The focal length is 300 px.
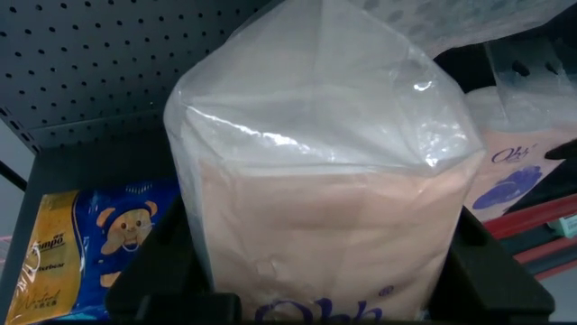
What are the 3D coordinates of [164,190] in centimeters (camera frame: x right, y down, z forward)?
(-14.8, 2.7, 35.9)

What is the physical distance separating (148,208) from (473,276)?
1.106 feet

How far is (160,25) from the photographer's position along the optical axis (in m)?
0.391

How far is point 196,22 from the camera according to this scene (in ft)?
1.312

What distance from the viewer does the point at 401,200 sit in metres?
0.068

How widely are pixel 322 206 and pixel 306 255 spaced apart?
0.051ft

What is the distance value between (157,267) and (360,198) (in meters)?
0.055

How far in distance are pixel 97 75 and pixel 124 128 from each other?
0.316 feet

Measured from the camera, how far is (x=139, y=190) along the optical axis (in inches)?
14.11

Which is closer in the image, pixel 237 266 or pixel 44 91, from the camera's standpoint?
pixel 237 266

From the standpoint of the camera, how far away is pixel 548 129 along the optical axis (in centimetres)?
28.4

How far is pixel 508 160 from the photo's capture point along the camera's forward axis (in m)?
0.304

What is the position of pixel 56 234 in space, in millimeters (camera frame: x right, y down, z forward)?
(-246, 71, 317)

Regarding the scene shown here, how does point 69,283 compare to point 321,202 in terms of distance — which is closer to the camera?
point 321,202

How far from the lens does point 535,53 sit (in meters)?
0.314

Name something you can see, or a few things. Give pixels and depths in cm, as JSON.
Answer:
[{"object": "peach toilet-roll pack", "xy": [325, 217], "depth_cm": 6.9}]

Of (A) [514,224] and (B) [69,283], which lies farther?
(A) [514,224]

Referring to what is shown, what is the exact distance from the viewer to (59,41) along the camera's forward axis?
0.371 m
